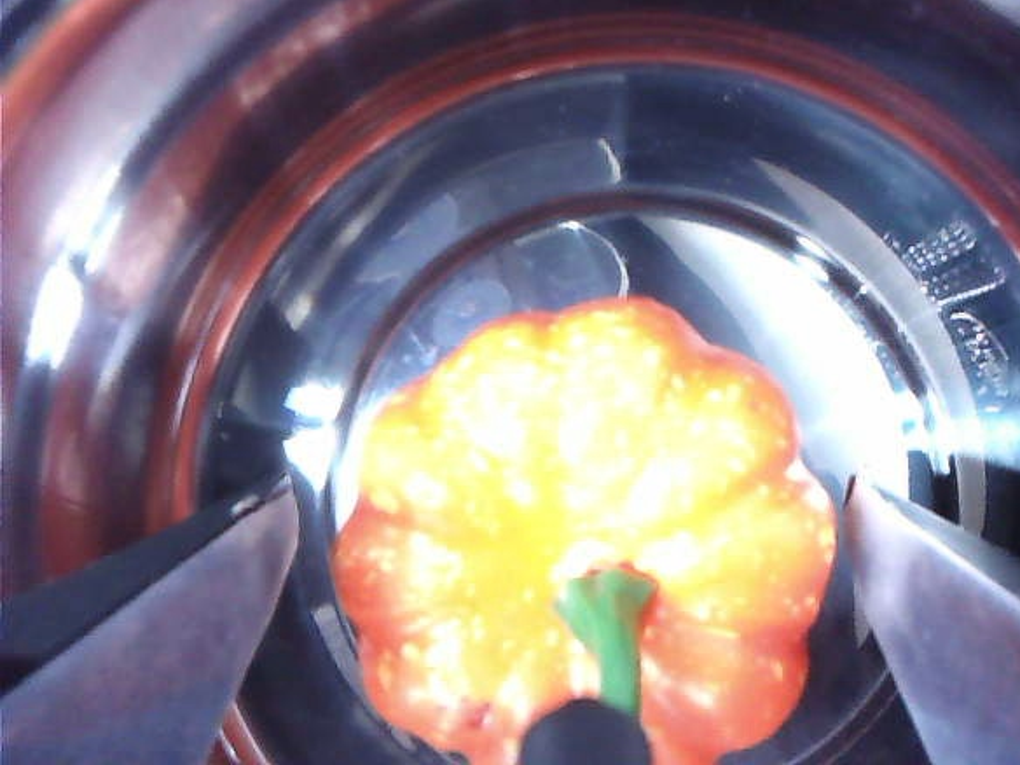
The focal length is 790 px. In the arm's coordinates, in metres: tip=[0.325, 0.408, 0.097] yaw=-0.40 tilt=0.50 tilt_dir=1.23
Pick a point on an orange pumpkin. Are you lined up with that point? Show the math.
Orange pumpkin: at (575, 416)
Where the gripper would land: (572, 495)
Error right in the picture ≈ 0.001 m
Error up in the picture ≈ 0.012 m
Picture right, in the arm's axes = (cos(yaw), sin(yaw)) = (cos(-0.40), sin(-0.40)) = (0.921, -0.389)
Picture up, in the arm's axes = (-sin(yaw), cos(yaw)) = (0.389, 0.921)
Move = error right × picture right + error up × picture up = 0.001 × (0.921, -0.389) + 0.012 × (0.389, 0.921) = (0.006, 0.011) m
Target = tip + move = (0.325, 0.408) + (0.006, 0.011) = (0.331, 0.419) m
Distance to move = √(0.006² + 0.011²) = 0.013 m
Lined up (within 0.02 m)? 0.013 < 0.02, so yes
